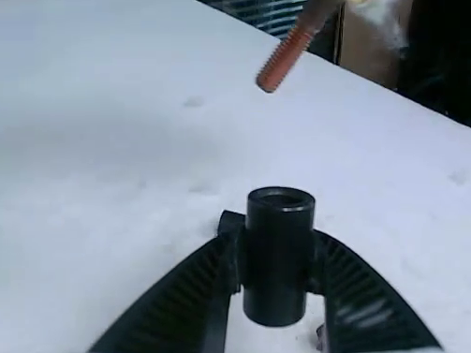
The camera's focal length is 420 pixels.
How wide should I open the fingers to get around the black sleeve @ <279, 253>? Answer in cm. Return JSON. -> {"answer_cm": 2.1}
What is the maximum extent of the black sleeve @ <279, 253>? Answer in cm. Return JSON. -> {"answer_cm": 4.2}
